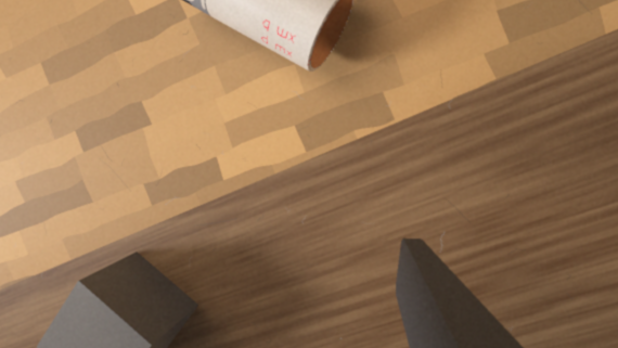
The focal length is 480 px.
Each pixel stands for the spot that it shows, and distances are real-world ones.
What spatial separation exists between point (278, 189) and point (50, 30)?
0.341 ft

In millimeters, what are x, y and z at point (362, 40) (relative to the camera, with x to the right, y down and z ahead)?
(17, -42, 151)

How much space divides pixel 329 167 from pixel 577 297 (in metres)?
0.085

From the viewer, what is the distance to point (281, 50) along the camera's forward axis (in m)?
0.138

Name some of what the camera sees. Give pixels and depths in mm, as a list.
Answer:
- block (117, 319): 150 mm
- battery (277, 13): 131 mm

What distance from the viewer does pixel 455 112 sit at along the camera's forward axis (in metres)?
0.146

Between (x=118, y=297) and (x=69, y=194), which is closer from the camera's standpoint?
(x=118, y=297)

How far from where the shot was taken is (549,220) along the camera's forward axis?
14.4 centimetres

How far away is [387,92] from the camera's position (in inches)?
5.96

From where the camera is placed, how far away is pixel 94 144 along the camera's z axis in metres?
0.181

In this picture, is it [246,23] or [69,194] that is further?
[69,194]

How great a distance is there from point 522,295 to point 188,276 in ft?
0.374

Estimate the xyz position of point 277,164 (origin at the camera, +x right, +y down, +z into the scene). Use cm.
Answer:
(-1.1, -0.3, 16.4)

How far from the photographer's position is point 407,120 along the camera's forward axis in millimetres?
150

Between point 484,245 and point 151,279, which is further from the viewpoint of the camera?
point 151,279

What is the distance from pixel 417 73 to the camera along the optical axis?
0.148m

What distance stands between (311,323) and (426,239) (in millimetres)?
50

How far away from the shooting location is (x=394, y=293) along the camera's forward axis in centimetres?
15.9
